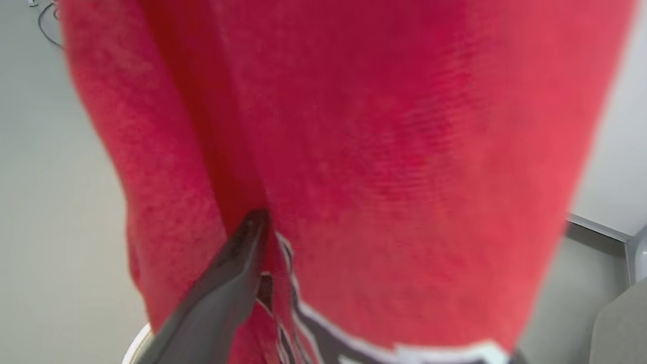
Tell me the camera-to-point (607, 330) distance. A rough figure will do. Close to 0.39 m.
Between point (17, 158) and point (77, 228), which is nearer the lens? Closer: point (77, 228)
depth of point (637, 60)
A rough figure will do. Point (637, 60) sits about 0.45 m away.
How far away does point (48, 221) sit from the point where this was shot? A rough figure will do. Close to 0.69 m.
